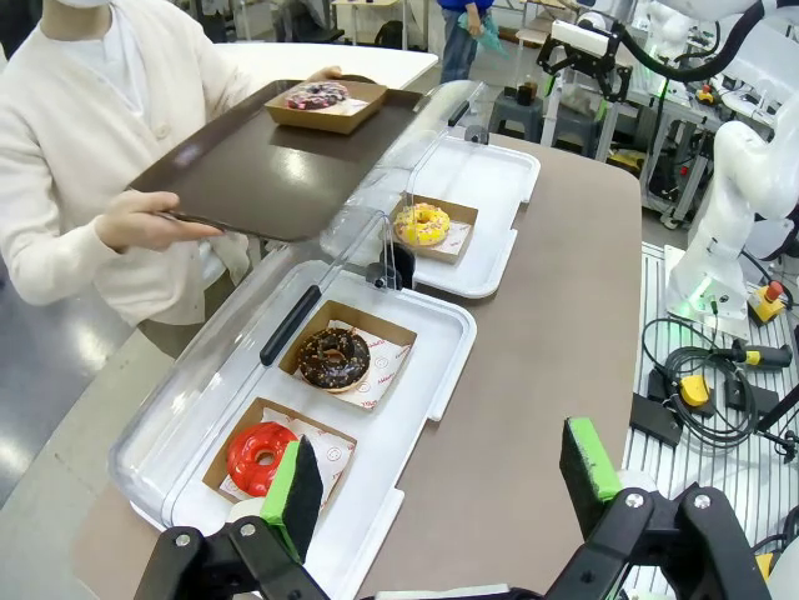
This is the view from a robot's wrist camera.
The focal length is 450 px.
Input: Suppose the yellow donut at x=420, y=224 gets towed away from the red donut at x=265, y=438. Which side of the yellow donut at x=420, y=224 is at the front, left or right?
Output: Right.
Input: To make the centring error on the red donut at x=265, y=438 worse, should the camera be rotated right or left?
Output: Right.
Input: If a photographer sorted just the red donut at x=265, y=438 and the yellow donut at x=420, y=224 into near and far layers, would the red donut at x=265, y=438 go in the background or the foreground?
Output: The foreground.
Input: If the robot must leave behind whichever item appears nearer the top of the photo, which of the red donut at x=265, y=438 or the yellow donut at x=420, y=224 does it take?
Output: The red donut.
